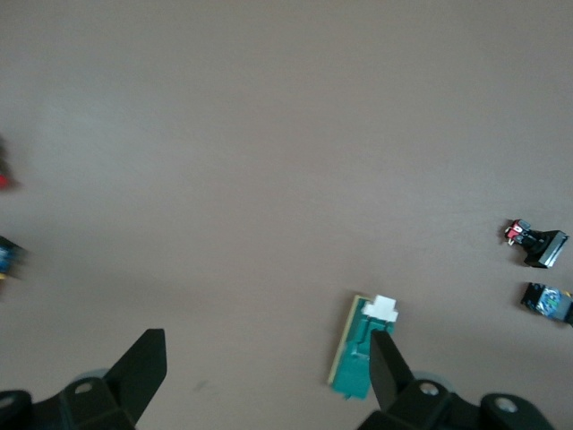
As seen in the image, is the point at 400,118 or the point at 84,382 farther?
the point at 400,118

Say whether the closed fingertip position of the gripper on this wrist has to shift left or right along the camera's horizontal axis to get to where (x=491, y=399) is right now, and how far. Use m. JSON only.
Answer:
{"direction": "right", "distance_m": 0.069}

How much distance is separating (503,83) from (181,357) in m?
0.558

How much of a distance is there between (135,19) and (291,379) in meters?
0.504

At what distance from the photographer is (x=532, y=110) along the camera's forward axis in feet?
1.527

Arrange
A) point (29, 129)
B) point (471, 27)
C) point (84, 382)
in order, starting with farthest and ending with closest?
point (471, 27)
point (29, 129)
point (84, 382)

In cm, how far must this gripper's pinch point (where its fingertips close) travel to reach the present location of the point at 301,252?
28.6

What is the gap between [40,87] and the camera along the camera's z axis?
1.425 feet

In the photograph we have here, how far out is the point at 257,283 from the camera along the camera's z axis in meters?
0.445

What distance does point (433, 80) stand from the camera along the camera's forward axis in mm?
459

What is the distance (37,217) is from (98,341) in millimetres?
175

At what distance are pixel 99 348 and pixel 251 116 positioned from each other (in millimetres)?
352

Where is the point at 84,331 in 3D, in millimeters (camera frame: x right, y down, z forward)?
(-258, 143, 434)

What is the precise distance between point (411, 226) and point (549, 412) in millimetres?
312

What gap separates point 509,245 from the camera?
462 millimetres

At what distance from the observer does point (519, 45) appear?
465 mm

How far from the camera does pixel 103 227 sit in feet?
1.432

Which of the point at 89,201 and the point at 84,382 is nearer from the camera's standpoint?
the point at 84,382

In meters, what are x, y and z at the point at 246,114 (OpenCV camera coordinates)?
(-0.055, -0.135, 0.446)

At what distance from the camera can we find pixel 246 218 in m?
0.445

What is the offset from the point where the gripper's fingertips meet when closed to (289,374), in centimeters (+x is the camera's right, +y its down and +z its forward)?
(1.1, 13.9, 28.2)

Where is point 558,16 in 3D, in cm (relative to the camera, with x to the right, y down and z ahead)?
(36.4, -27.4, 46.8)

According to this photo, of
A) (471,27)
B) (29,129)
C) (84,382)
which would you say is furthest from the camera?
(471,27)

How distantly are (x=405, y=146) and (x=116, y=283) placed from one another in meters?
0.412

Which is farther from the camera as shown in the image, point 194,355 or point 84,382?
point 194,355

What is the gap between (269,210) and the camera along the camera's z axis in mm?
447

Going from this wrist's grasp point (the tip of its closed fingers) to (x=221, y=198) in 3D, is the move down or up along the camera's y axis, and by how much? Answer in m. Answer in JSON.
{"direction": "up", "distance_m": 0.088}
